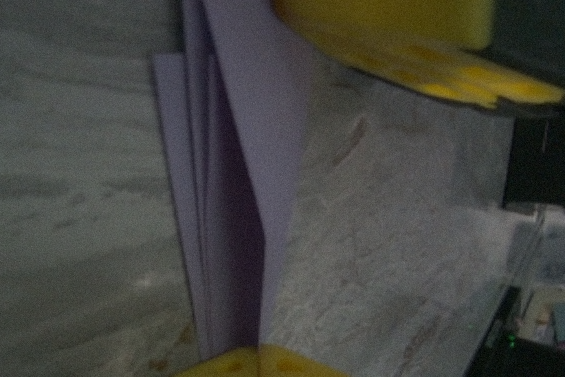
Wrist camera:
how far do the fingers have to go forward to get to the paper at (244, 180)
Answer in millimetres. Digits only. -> 14
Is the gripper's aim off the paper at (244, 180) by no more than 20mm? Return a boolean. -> false
